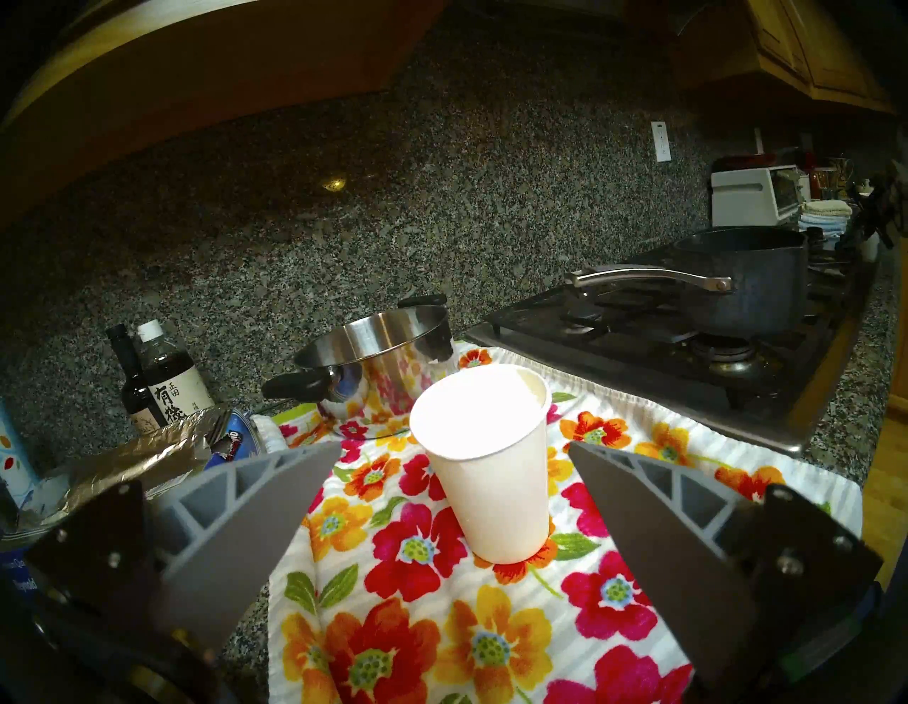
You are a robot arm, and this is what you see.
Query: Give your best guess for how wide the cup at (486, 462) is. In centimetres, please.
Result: 6.6 centimetres
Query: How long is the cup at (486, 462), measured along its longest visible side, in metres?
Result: 0.124 metres
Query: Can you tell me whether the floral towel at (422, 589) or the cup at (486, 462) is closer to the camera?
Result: the cup
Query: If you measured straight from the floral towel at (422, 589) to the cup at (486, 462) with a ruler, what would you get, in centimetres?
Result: 11.1 centimetres
